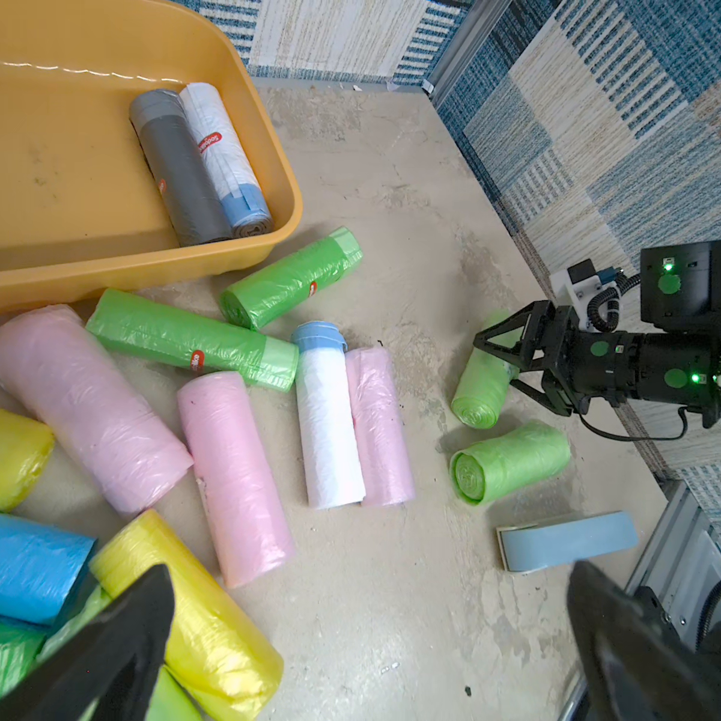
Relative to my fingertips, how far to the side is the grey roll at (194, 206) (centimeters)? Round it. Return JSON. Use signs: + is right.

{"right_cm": -15}

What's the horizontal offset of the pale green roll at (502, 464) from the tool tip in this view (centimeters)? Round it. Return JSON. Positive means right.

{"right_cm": 12}

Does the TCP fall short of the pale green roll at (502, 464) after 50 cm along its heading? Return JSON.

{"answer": false}

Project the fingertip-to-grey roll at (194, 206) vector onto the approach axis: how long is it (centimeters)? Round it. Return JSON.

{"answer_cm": 29}

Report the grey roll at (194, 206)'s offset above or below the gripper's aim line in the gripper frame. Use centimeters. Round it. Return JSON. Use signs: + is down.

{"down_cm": -4}

